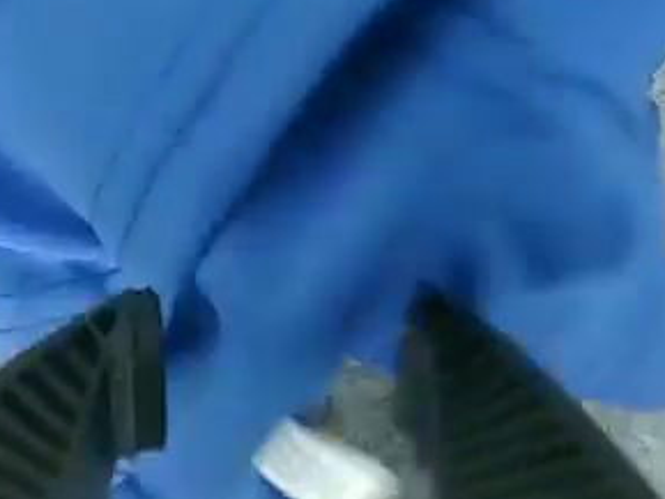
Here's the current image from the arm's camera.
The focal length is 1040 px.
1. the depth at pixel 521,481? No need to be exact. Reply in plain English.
Somewhere near 10 cm.
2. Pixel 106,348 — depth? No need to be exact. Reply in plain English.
About 12 cm.
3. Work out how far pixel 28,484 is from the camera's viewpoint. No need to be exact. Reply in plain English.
It's about 10 cm away.
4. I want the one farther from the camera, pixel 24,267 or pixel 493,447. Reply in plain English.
Pixel 24,267.
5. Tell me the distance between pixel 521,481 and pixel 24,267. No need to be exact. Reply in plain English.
About 15 cm.
